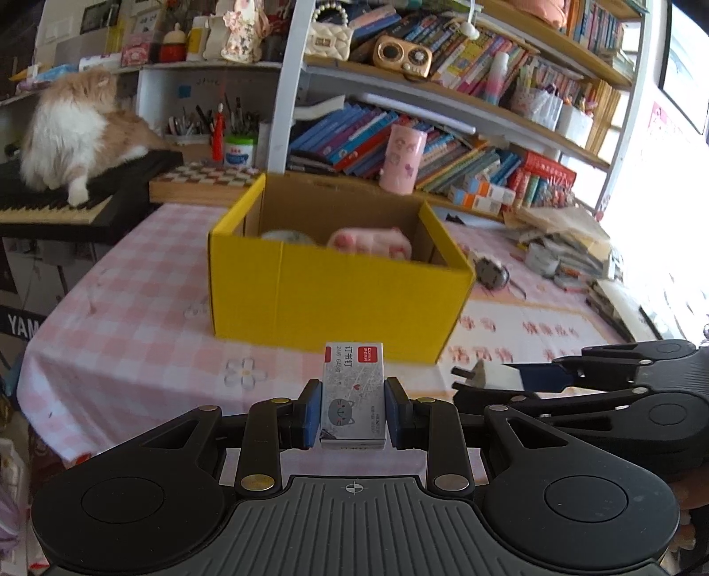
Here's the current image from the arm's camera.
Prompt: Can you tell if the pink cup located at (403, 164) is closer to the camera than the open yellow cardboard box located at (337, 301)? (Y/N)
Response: N.

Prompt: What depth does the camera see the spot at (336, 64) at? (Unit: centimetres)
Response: Around 57.5 cm.

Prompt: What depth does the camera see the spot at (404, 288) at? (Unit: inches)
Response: Around 11.3 in.

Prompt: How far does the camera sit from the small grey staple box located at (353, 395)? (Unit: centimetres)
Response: Around 13.9 cm.

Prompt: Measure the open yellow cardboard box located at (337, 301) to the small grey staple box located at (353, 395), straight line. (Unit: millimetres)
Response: Around 159 mm.

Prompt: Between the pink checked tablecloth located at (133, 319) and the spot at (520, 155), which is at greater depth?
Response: The spot at (520, 155).

